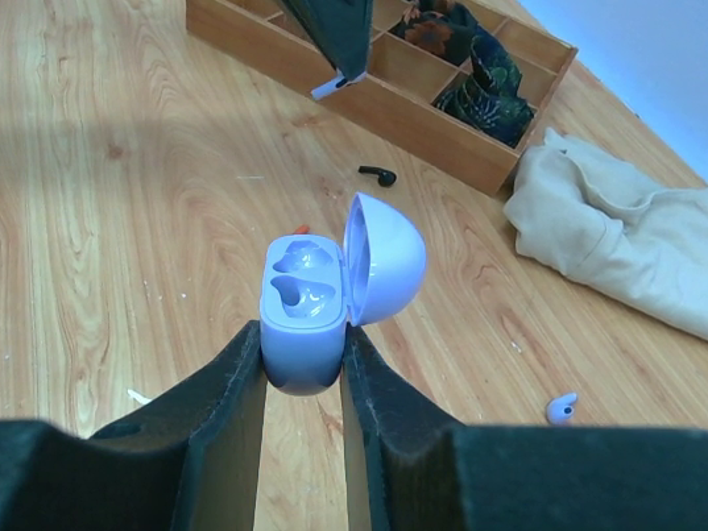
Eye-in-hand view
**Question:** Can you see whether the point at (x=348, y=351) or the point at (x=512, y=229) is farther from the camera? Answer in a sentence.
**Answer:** The farther one is the point at (x=512, y=229).

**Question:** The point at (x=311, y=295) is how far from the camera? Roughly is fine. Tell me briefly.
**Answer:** Roughly 124 mm from the viewpoint.

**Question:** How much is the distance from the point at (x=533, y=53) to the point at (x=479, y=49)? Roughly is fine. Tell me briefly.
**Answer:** Roughly 202 mm in a straight line.

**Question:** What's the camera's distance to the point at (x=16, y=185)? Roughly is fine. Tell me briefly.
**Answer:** 343 mm or so.

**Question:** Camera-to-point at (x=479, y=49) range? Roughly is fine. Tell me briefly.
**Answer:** Roughly 449 mm.

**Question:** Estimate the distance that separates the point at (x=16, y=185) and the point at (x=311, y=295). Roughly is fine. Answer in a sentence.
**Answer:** My estimate is 321 mm.

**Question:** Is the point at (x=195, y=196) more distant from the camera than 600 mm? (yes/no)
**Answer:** no

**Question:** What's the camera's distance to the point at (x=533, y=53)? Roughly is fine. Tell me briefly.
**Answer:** Depth: 612 mm.

